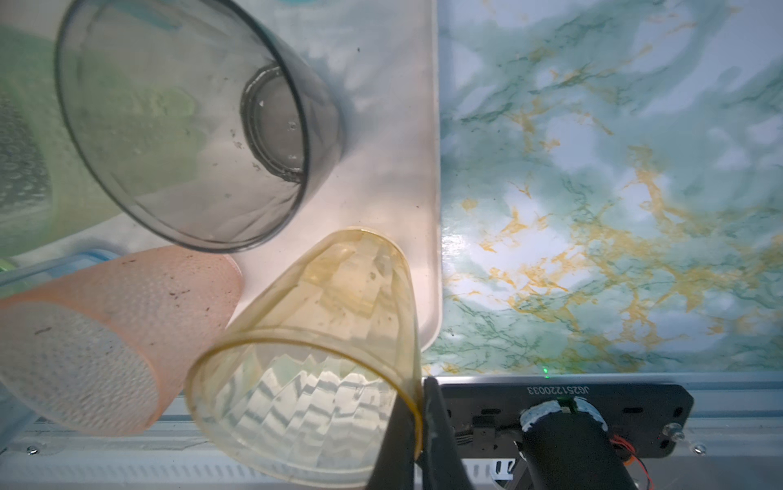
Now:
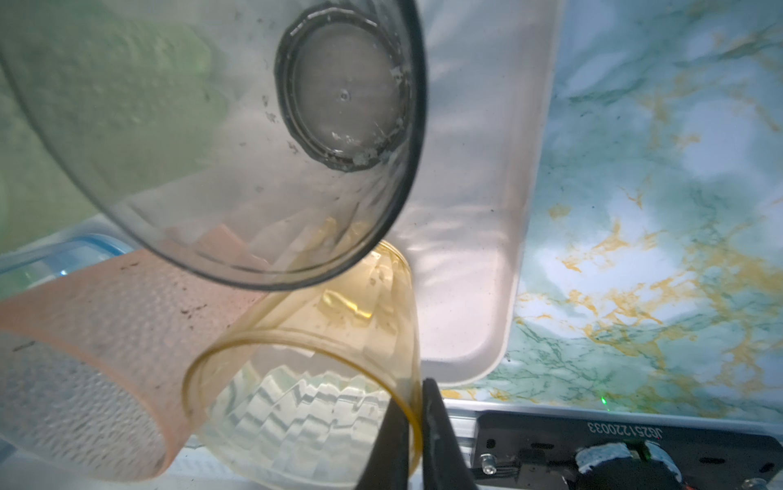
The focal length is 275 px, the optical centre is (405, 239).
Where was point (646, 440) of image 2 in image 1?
[575, 396]
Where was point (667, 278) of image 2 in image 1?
[562, 252]
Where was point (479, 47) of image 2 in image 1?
[390, 87]
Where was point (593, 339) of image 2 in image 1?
[516, 309]
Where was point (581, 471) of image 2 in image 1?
[524, 429]
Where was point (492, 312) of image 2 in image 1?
[431, 292]
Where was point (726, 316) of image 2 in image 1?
[615, 280]
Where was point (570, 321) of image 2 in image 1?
[495, 294]
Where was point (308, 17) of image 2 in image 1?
[263, 73]
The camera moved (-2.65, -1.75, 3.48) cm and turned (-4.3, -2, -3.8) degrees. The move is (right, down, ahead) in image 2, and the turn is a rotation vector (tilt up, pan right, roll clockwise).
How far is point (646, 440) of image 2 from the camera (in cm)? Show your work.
Same point in image 1: (575, 396)
Lens distortion: small, but non-square pixels can throw off triangulation
Depth by eye ≈ 17.8 cm
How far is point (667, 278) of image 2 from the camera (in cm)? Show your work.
Same point in image 1: (562, 252)
Lens distortion: small
Corrected for the turn = (562, 252) rotated by (4.3, 2, 3.8) degrees = (574, 242)
Disparity in x = 574 - 667 = -93 px
Pixels from centre = 574 - 405 = 169 px
Depth = (focal length × move right - pixels from centre × move ahead) / disparity = (275 × (-2.65) - 169 × 3.48) / (-93) = (-728.75 - 588.12) / (-93) = -1316.87 / (-93) = 14.2 cm
